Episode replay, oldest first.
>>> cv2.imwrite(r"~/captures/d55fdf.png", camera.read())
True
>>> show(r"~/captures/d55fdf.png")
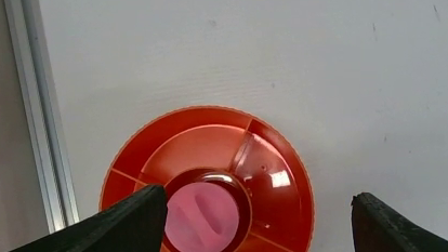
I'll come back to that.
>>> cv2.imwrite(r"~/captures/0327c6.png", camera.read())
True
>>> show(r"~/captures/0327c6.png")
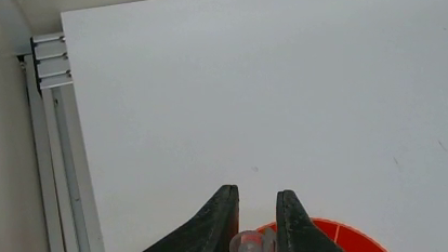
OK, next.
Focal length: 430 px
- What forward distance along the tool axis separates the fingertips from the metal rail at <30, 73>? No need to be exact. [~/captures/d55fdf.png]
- 23 centimetres
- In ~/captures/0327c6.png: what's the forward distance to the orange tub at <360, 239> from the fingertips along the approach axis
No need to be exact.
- 6 centimetres
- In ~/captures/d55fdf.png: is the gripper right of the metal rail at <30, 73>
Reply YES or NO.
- YES
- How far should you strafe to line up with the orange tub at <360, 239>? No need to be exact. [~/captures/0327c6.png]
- right 7 centimetres
